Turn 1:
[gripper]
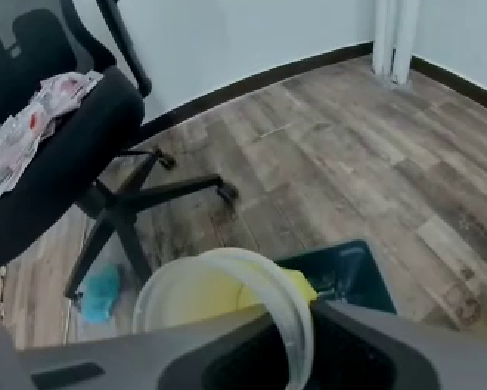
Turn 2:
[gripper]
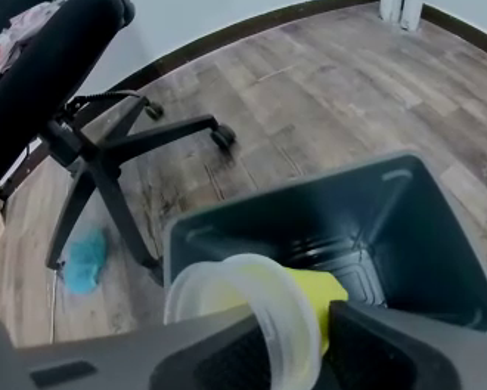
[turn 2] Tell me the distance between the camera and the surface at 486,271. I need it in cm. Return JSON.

{"answer_cm": 9.7}

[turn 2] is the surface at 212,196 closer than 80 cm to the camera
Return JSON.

{"answer": true}

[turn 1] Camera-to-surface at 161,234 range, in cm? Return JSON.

{"answer_cm": 76.2}

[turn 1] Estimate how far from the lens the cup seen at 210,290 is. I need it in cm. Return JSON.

{"answer_cm": 11.5}

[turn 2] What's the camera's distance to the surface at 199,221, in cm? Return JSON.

{"answer_cm": 22.0}

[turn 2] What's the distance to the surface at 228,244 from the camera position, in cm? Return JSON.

{"answer_cm": 26.1}

